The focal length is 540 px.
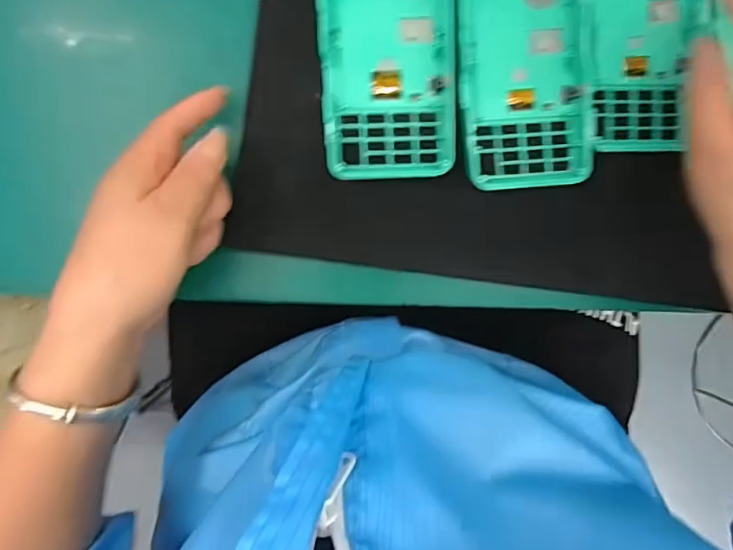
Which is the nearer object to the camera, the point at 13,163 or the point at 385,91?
the point at 385,91

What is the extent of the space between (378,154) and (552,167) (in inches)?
4.40

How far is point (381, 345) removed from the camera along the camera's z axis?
374mm

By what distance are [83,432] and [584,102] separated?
13.07 inches

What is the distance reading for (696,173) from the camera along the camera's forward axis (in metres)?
0.258

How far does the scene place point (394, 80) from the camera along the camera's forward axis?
1.043 ft

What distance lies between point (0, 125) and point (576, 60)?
1.033 meters

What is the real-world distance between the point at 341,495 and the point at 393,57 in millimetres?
244

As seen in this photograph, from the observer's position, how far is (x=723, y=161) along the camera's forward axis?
24.6 cm

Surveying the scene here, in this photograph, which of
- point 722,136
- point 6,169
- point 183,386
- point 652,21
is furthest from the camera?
point 6,169

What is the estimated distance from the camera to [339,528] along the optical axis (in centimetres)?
20.5

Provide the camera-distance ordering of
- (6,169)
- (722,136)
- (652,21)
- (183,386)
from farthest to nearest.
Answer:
1. (6,169)
2. (183,386)
3. (652,21)
4. (722,136)

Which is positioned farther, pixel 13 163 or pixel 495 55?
pixel 13 163

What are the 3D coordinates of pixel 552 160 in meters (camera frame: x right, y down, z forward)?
(0.119, -0.074, 0.330)

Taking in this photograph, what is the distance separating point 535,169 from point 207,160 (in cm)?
19.8

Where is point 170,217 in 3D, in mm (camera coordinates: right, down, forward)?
(-97, -30, 275)

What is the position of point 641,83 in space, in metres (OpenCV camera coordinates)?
(0.178, -0.124, 0.325)

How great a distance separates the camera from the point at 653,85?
0.324 metres

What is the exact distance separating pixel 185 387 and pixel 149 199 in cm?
24.1

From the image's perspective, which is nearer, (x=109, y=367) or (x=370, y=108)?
(x=109, y=367)

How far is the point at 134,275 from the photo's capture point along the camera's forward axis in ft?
0.882

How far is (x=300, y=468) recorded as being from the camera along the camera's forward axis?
8.08 inches

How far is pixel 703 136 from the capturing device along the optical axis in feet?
0.824
